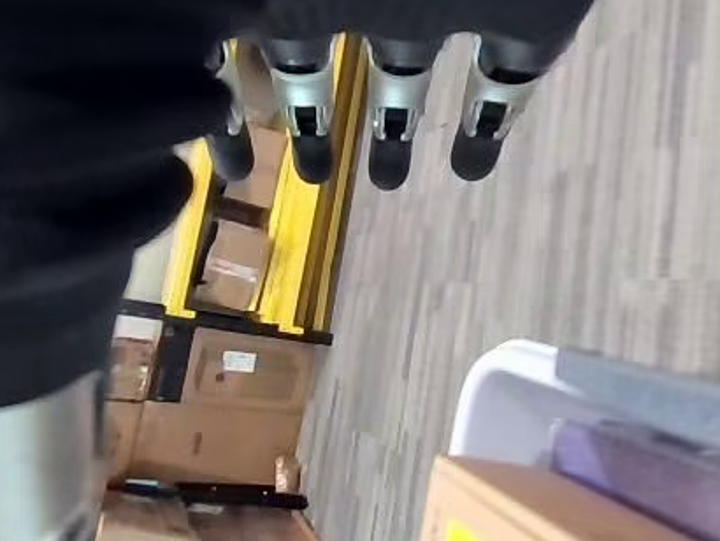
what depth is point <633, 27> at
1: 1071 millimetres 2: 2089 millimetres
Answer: 1
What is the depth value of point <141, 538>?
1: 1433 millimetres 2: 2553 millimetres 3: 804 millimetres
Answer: 1
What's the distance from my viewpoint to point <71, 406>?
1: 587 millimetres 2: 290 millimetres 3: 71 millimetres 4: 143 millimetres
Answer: 3
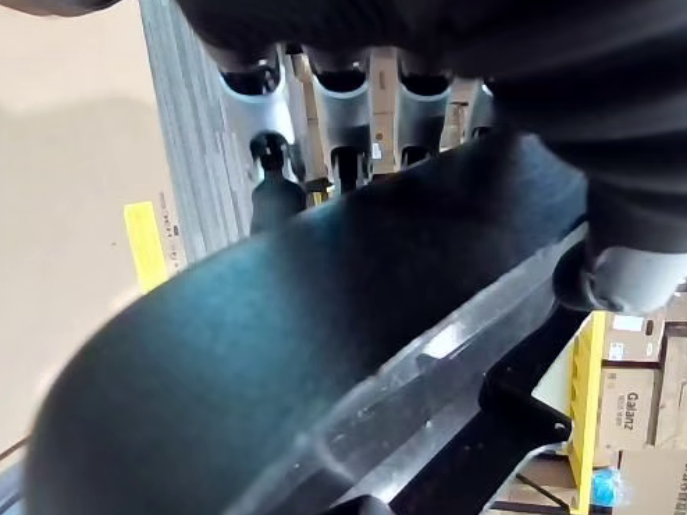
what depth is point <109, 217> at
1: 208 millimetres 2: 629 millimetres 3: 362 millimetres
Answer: 3
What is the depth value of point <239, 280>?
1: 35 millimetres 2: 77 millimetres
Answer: 2
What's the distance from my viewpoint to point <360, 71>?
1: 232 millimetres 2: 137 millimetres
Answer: 2
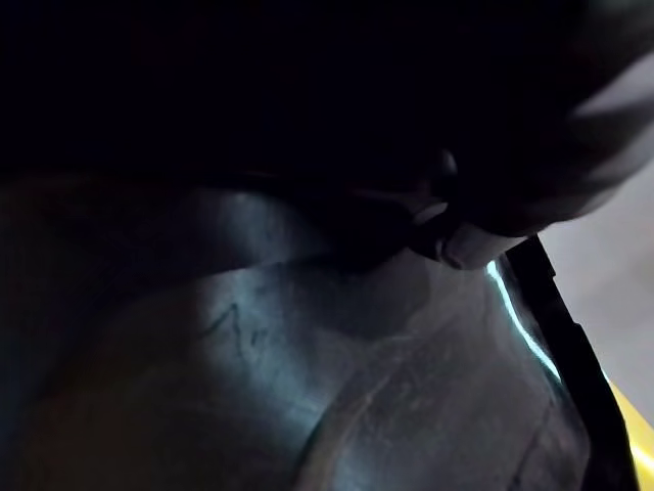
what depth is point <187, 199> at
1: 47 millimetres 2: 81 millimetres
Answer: 2
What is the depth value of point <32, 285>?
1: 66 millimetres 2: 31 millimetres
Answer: 1
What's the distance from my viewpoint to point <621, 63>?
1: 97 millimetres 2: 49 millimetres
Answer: 2
